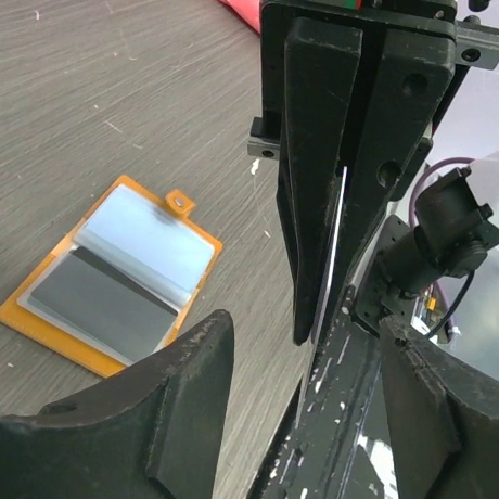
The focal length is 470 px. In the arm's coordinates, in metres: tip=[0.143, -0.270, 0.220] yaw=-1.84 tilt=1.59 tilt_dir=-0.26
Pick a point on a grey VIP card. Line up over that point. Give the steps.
Grey VIP card: at (87, 293)
Going straight down, the gripper lands at: (115, 480)
Offset right in the picture ~ -0.052 m
Offset up in the picture ~ 0.109 m
Picture right, in the arm's axes = (cos(yaw), sin(yaw)) = (cos(-1.84), sin(-1.84)) = (-0.266, -0.964)
Picture up, in the arm's axes = (-sin(yaw), cos(yaw)) = (0.964, -0.266)
Move = offset right * picture right + offset up * picture up = -0.052 * (-0.266, -0.964) + 0.109 * (0.964, -0.266) = (0.119, 0.021) m
New position = tip + move = (0.143, -0.270) + (0.119, 0.021) = (0.262, -0.249) m
Distance to move = sqrt(0.119**2 + 0.021**2) = 0.121 m
Lined up before the move (within 0.02 m)? 0.121 >= 0.02, so no
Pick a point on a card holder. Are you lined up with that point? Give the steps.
Card holder: at (52, 328)
Going straight down, the gripper lands at: (115, 480)
Offset right in the picture ~ -0.063 m
Offset up in the picture ~ 0.079 m
Picture right, in the arm's axes = (cos(yaw), sin(yaw)) = (cos(-1.84), sin(-1.84)) = (-0.266, -0.964)
Picture up, in the arm's axes = (-sin(yaw), cos(yaw)) = (0.964, -0.266)
Move = offset right * picture right + offset up * picture up = -0.063 * (-0.266, -0.964) + 0.079 * (0.964, -0.266) = (0.093, 0.040) m
New position = tip + move = (0.143, -0.270) + (0.093, 0.040) = (0.236, -0.230) m
Distance to move = sqrt(0.093**2 + 0.040**2) = 0.101 m
Lined up (within 0.02 m)? 0.101 >= 0.02, so no
